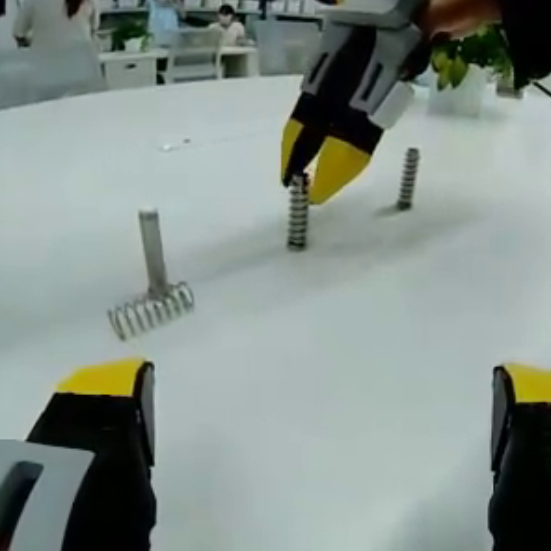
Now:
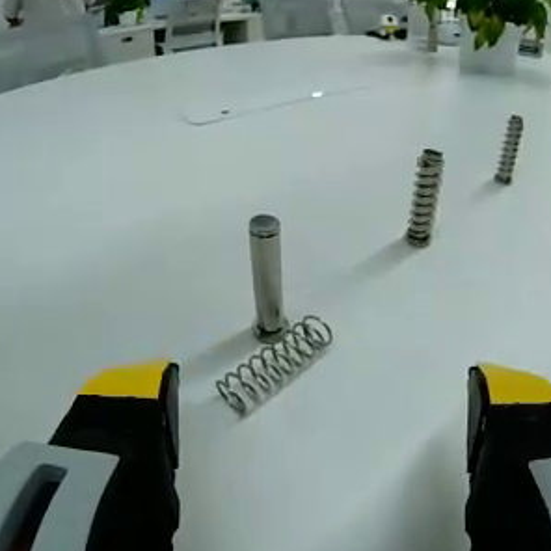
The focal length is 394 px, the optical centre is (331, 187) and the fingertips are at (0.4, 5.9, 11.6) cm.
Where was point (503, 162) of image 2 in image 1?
[403, 190]
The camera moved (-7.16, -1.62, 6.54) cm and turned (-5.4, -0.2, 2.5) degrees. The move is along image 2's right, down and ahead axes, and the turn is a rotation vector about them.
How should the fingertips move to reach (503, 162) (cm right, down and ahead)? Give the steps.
Same point in image 1: (403, 190)
Lens distortion: too large to triangulate
Depth: about 30.9 cm
Right of the camera: about 14.4 cm
Down from the camera: about -2.0 cm
Offset = (right, down, depth) - fingertips = (14.4, -2.0, 30.9) - (0.4, 5.9, 11.6) = (14.0, -7.9, 19.3) cm
Would closing now pinch that exact spot? no
